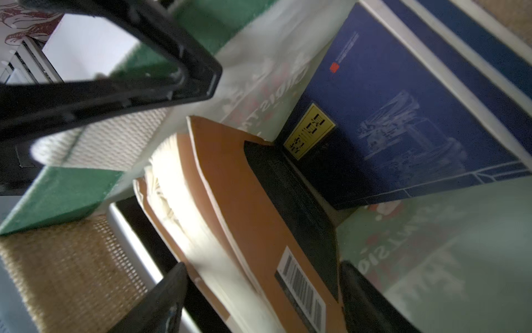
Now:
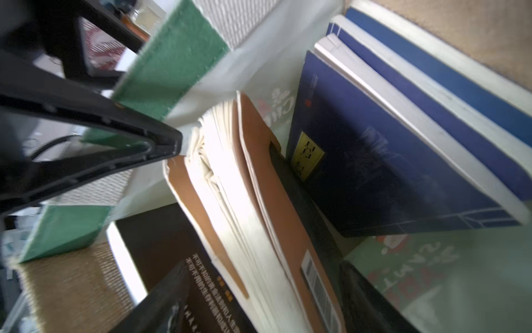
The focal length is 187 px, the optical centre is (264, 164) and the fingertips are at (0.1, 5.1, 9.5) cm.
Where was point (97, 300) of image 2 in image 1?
[105, 283]
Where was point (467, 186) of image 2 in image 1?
[491, 145]
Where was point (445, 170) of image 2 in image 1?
[474, 131]
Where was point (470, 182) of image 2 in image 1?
[495, 140]
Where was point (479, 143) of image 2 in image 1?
[505, 108]
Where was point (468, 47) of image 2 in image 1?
[507, 18]
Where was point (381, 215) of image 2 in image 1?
[387, 182]
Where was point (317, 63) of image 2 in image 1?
[362, 19]
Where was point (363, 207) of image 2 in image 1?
[368, 177]
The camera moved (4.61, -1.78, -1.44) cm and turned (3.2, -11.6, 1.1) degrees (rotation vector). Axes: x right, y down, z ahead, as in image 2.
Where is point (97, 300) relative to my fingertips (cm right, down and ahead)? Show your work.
Same point in image 1: (105, 283)
Lens distortion: small
Corrected for the turn = (105, 283) rotated by (-3.2, 11.6, -1.1) degrees = (159, 283)
Disparity in x = 159 - 97 = 62 px
Pixels from centre = 159 - 264 = -105 px
Depth = (focal length · move right - pixels from centre · move ahead) / disparity = (187 · 4.61 - (-105) · (-1.44)) / 62 = (862.07 - 151.2) / 62 = 710.87 / 62 = 11.5 cm
Right of the camera ≈ -10.3 cm
Down from the camera ≈ 7.8 cm
From the fingertips = (right, down, depth) - fingertips = (-10.3, 7.8, 11.5) - (0.1, 5.1, 9.5) = (-10.4, 2.7, 2.0) cm
Between the fingers? no
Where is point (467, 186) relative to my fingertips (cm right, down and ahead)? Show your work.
Same point in image 1: (491, 145)
Lens distortion: small
Corrected for the turn = (491, 145) rotated by (-3.2, 11.6, -1.1) degrees = (615, 144)
Disparity in x = 615 - 467 = 148 px
Pixels from centre = 615 - 264 = 351 px
Depth = (focal length · move right - pixels from centre · move ahead) / disparity = (187 · 4.61 - 351 · (-1.44)) / 148 = (862.07 - (-505.44)) / 148 = 1367.51 / 148 = 9.2 cm
Right of the camera = (x - centre x) · depth / focal length = (467 - 264) · 9.2 / 187 = 10.0 cm
Down from the camera = (y - centre y) · depth / focal length = (186 - 164) · 9.2 / 187 = 1.1 cm
From the fingertips = (right, down, depth) - fingertips = (10.0, 1.1, 9.2) - (0.1, 5.1, 9.5) = (9.9, -4.0, -0.3) cm
Between the fingers? no
